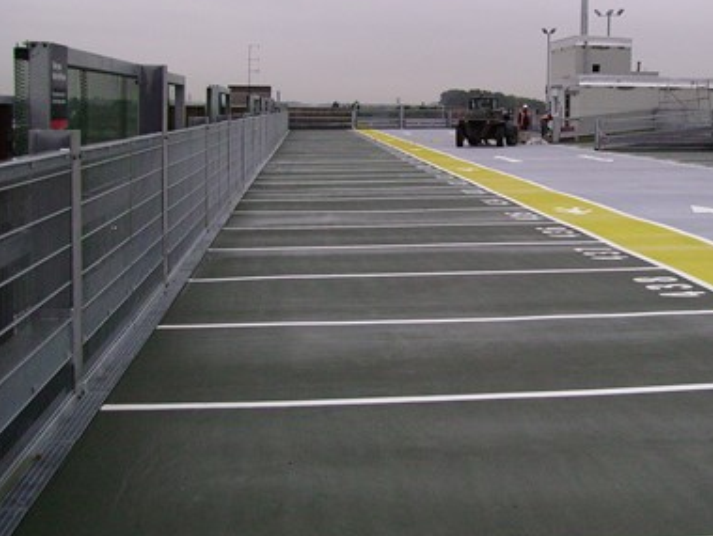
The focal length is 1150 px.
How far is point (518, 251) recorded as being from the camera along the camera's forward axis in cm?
1441

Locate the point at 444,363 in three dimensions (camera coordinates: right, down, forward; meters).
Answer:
(0.64, 0.69, 8.29)

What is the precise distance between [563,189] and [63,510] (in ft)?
65.6

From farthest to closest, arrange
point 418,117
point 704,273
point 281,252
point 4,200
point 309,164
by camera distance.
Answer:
point 418,117 → point 309,164 → point 281,252 → point 704,273 → point 4,200

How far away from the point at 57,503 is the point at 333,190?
1903cm

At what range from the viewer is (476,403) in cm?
721

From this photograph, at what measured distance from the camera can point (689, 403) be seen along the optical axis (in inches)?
280

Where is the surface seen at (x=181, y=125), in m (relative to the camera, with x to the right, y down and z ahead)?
(-2.97, -2.44, 19.66)

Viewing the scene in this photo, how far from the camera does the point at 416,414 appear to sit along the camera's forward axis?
6988 mm

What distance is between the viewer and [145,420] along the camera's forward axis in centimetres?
692

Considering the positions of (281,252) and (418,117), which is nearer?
(281,252)

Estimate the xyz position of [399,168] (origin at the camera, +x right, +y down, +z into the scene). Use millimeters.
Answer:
(1224, -2818, 32275)

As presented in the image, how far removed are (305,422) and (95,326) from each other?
1.92 m

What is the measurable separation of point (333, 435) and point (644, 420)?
72.9 inches

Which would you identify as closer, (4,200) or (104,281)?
(4,200)

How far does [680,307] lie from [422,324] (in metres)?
2.44

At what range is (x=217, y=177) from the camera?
17575mm

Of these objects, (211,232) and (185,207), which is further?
(211,232)

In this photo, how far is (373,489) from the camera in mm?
5655

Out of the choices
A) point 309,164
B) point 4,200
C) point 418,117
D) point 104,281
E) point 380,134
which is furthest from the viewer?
point 418,117

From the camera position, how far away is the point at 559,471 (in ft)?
19.3

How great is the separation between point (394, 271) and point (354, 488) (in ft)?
23.7

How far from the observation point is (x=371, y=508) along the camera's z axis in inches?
213
